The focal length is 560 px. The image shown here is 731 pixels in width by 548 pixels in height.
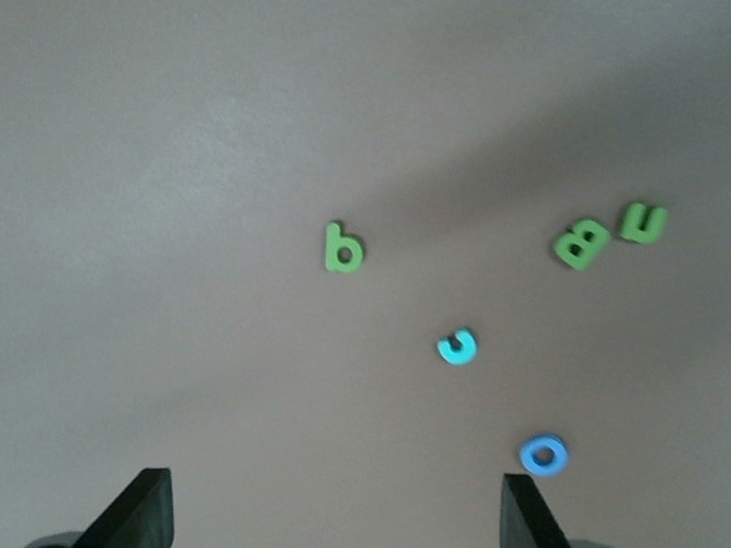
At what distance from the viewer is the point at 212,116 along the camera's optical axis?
1.170ft

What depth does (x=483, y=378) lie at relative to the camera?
40.4 cm

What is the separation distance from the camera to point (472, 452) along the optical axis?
42.2 centimetres

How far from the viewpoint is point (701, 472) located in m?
0.419

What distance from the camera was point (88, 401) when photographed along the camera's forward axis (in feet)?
1.385

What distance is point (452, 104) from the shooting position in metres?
0.349

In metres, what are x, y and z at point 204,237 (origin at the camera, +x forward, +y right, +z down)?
(0.381, -0.109, -0.025)

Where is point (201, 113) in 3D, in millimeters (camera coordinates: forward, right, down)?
(356, -104, -101)

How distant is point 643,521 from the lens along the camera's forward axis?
0.434 meters

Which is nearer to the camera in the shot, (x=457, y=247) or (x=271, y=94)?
(x=271, y=94)

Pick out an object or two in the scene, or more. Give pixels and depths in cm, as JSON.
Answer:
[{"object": "green letters", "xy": [343, 248], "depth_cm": 37.9}]

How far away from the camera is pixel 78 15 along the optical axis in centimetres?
34.2

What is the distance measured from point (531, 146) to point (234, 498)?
13.65 inches

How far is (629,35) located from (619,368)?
0.725 feet

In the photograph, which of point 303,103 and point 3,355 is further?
point 3,355

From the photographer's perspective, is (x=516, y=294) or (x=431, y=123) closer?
(x=431, y=123)

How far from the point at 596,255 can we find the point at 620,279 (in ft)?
0.081

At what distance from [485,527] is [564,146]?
299mm
